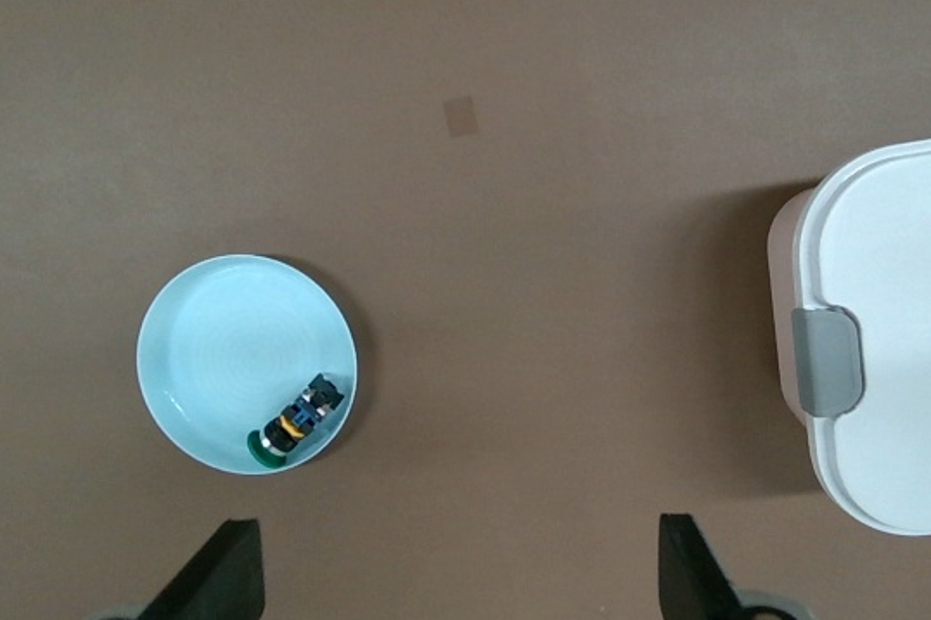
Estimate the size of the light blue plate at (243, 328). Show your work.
True size ≈ 18.2 cm
Opposite edges: (246, 255), (246, 473)
Size in the image = 473 - 255 = 218 px
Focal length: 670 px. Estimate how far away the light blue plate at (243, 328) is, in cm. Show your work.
Depth = focal length * true size / size in the image = 670 * 18.2 / 218 = 55.9 cm
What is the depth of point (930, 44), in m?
0.512
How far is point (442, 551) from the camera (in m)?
0.575
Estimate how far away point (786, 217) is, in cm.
47.2
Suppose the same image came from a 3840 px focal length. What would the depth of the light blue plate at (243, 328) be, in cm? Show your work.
Depth = focal length * true size / size in the image = 3840 * 18.2 / 218 = 320.6 cm
